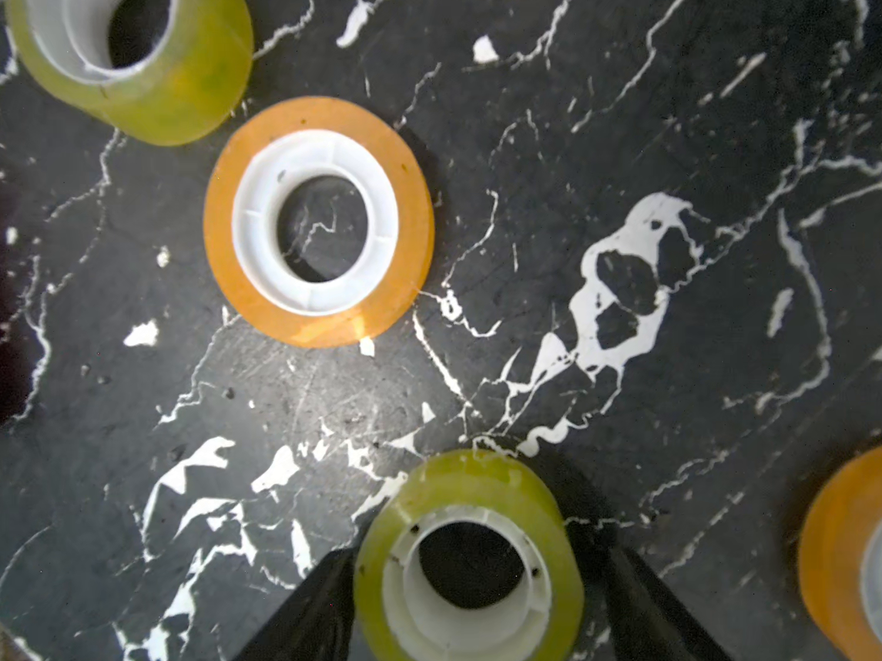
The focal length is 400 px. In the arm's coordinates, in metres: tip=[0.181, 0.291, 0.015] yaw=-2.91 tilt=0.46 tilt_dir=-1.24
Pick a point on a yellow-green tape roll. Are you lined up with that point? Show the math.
Yellow-green tape roll: at (441, 646)
Going straight down, the gripper lands at: (484, 562)
Error right in the picture ≈ -0.009 m
Error up in the picture ≈ -0.011 m
Picture right, in the arm's axes = (cos(yaw), sin(yaw)) = (cos(-2.91), sin(-2.91)) = (-0.973, -0.230)
Picture up, in the arm's axes = (-sin(yaw), cos(yaw)) = (0.230, -0.973)
Move = error right × picture right + error up × picture up = -0.009 × (-0.973, -0.230) + (-0.011) × (0.230, -0.973) = (0.006, 0.013) m
New position = tip + move = (0.181, 0.291) + (0.006, 0.013) = (0.187, 0.304) m
Length of the move = √(0.006² + 0.013²) = 0.014 m
Lined up (within 0.02 m)? 0.014 < 0.02, so yes
